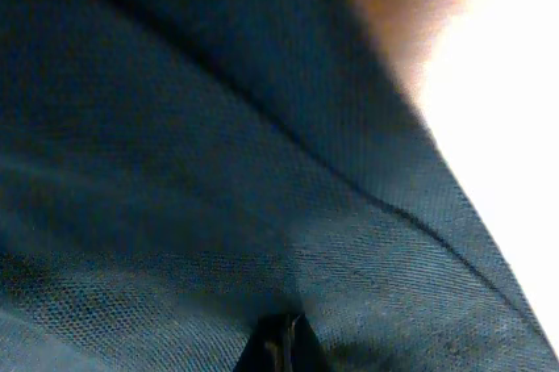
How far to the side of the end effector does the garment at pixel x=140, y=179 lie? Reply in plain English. The TCP must translate sideways to align with the garment at pixel x=140, y=179, by 24 mm left.
